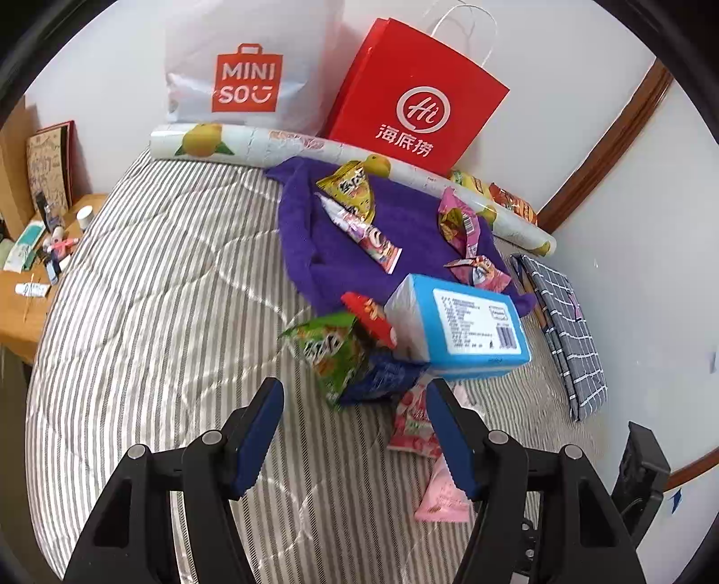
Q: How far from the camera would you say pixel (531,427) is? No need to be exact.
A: About 290 mm.
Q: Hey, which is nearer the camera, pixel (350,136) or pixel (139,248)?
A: Pixel (139,248).
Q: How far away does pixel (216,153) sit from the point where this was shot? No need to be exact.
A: About 291 mm.
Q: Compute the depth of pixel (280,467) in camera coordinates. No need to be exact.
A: About 173 mm.
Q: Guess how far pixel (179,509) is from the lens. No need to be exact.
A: About 124 mm.
